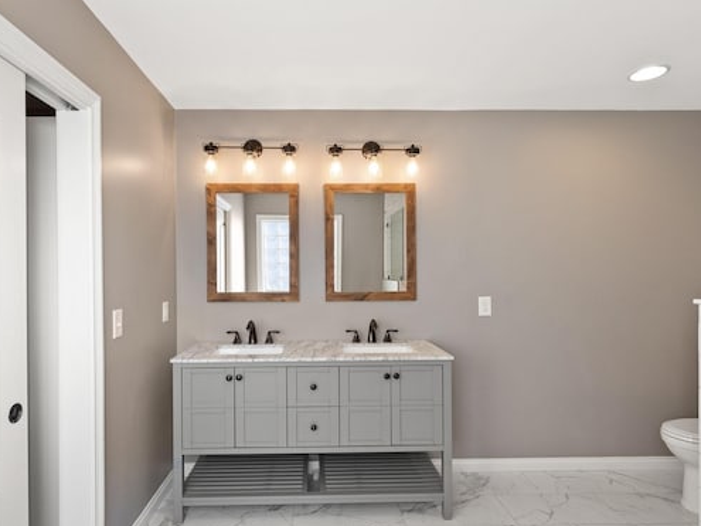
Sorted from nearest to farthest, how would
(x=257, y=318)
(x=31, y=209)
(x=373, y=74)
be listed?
(x=31, y=209)
(x=373, y=74)
(x=257, y=318)

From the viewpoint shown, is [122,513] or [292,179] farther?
[292,179]

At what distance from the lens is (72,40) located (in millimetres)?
1860

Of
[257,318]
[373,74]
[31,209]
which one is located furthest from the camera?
[257,318]

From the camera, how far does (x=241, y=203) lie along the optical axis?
3.26 metres

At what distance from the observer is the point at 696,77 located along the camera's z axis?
2898 millimetres

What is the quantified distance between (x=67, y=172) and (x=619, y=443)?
11.6 feet

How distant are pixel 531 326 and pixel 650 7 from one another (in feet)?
6.21

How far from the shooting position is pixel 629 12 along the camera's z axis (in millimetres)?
2163

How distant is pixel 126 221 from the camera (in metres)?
2.37

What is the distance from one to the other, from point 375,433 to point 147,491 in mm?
1243

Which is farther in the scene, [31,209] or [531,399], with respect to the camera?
[531,399]

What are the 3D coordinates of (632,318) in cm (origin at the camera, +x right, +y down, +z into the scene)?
(181, 36, 341)

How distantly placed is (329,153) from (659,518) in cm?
275

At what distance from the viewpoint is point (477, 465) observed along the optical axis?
333 centimetres

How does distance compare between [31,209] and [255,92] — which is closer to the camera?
[31,209]

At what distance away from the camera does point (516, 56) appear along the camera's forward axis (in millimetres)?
2574

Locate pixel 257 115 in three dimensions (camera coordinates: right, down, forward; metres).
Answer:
(-0.60, -0.94, 3.25)

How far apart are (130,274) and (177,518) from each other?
1.28 meters

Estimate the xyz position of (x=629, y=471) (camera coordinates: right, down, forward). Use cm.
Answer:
(178, 133, 338)

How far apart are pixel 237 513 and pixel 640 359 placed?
8.76 ft

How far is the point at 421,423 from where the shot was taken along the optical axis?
8.89ft

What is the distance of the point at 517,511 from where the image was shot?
9.34 feet
